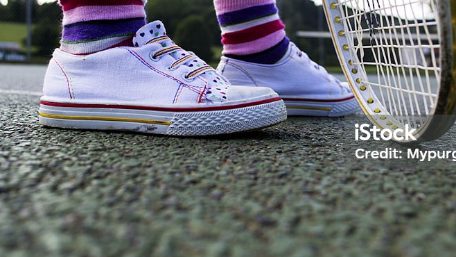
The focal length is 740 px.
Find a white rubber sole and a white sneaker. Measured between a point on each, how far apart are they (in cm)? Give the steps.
White rubber sole: pixel (164, 117), depth: about 64.0 cm
White sneaker: pixel (152, 92), depth: about 65.6 cm
Offset across the image: about 2.5 cm
Depth offset = 65.6 - 64.0 = 1.6 cm
Total distance = sqrt(offset across the image^2 + depth offset^2) = sqrt(2.5^2 + 1.6^2) = 3.0 cm
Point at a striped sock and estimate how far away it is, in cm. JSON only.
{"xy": [100, 13], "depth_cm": 66.9}
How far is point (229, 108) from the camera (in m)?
0.641
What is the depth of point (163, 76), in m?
0.665
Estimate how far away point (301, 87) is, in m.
0.834
